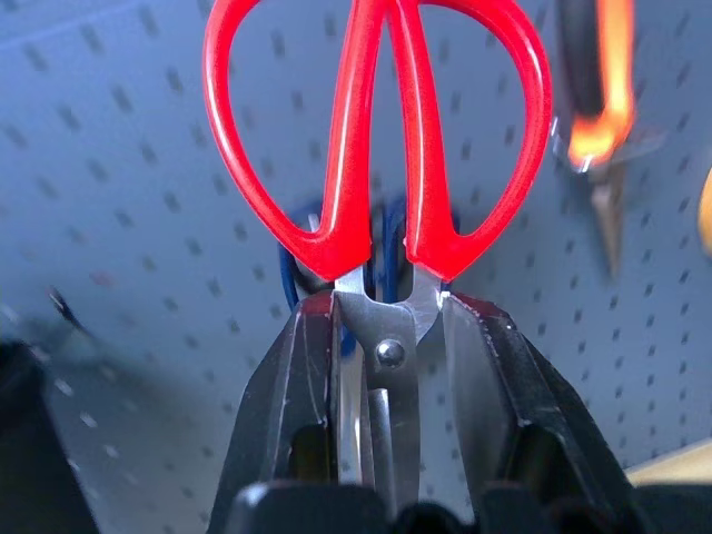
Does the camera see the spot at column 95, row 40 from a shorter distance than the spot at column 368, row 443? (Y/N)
N
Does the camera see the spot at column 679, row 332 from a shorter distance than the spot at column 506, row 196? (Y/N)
N
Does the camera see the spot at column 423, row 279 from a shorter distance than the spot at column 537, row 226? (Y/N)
Y
